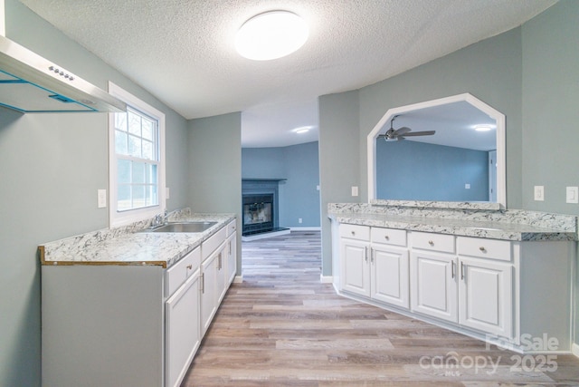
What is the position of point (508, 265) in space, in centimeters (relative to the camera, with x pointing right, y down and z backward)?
(159, 52, -181)

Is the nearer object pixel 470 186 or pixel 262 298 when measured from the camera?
pixel 262 298

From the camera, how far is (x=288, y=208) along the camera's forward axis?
7.08 m

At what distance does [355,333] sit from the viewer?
2.05m

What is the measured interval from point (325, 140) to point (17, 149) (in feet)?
8.83

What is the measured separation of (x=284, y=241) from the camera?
5.73 m

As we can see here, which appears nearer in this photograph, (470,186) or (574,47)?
(574,47)

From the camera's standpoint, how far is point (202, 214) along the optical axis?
327 cm

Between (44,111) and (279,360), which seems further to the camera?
(279,360)

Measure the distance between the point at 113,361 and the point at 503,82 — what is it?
3.50 metres

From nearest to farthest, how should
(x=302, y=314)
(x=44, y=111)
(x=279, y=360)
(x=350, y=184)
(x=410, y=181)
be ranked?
(x=44, y=111), (x=279, y=360), (x=302, y=314), (x=350, y=184), (x=410, y=181)

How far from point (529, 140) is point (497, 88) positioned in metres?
0.55

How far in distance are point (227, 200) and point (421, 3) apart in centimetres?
273

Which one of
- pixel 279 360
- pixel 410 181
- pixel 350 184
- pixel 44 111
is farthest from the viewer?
pixel 410 181

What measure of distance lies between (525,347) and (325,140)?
102 inches

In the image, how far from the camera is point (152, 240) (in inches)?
67.9

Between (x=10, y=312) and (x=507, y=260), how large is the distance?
296 centimetres

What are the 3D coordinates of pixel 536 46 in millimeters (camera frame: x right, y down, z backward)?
(2011, -1191, -2021)

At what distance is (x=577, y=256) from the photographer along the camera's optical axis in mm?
1773

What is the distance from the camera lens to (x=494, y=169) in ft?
21.5

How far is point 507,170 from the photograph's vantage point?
222 cm

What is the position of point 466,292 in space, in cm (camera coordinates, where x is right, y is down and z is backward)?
(142, 79, -199)

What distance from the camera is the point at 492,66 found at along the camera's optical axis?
2271mm
